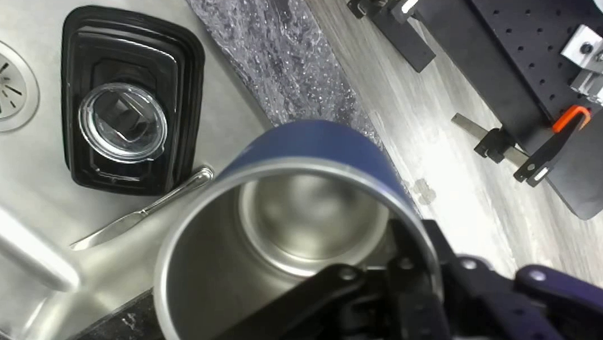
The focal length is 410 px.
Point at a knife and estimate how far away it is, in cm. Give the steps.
Position in the image: (89, 241)
Opposite edges: (76, 250), (212, 171)
Apparent span = sqrt((212 - 76)^2 + (250 - 171)^2) = 157 px
Real span ≈ 22.4 cm
Distance from the camera = focal length * real span / apparent span = 410 * 22.4 / 157 = 58.5 cm
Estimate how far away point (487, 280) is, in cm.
11.9
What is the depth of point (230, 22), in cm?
35.5
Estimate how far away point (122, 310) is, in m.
0.488
